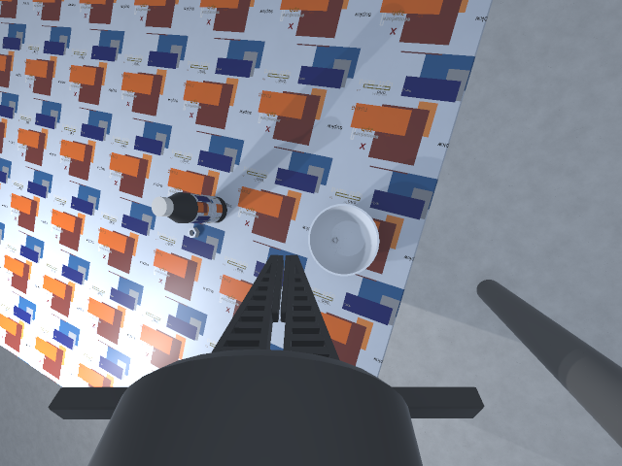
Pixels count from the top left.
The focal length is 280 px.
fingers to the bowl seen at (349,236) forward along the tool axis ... 0.260m
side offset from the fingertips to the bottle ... Left 0.178m
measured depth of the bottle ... 0.448m
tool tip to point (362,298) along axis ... 0.198m
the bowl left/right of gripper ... Right
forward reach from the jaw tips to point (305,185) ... 0.335m
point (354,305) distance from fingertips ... 0.360m
